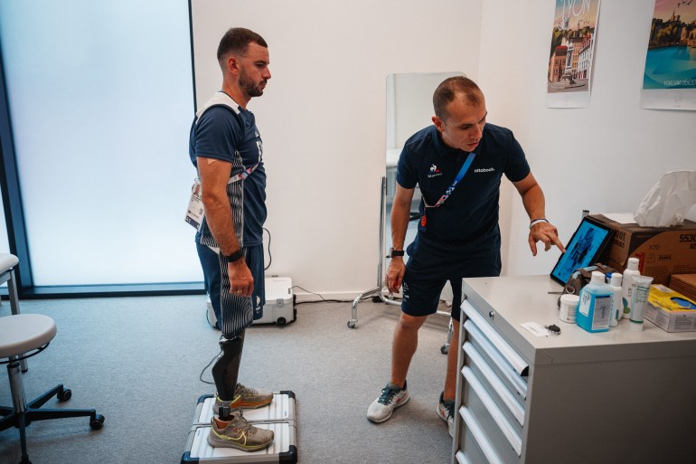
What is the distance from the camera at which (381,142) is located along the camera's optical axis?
3.39 metres

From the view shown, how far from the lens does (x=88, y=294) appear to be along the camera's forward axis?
361 centimetres

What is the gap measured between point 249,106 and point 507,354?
2406 millimetres

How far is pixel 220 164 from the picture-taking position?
1.70m

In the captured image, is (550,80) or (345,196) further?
(345,196)

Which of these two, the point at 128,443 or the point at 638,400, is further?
the point at 128,443

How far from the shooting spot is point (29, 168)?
352 cm

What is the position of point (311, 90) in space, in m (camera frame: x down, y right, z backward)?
(-0.87, -0.23, -3.28)

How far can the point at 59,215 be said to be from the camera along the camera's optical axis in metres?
3.61

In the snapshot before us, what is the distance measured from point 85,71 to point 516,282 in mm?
3034

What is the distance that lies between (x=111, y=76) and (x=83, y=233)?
1078 mm

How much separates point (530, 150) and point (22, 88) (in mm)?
3118

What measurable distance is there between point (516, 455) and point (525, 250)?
64.8 inches

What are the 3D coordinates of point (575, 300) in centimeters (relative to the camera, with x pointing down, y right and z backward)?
(17, 58, -135)

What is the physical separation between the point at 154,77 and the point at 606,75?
105 inches

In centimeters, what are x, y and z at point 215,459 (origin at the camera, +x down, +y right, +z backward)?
(83, -48, -194)

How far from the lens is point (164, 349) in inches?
114

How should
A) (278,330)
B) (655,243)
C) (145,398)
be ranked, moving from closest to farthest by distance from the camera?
(655,243), (145,398), (278,330)

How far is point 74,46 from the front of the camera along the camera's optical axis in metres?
3.34

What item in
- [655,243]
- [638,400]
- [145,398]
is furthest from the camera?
[145,398]

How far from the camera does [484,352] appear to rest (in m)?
1.55

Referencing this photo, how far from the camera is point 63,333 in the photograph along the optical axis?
309 cm
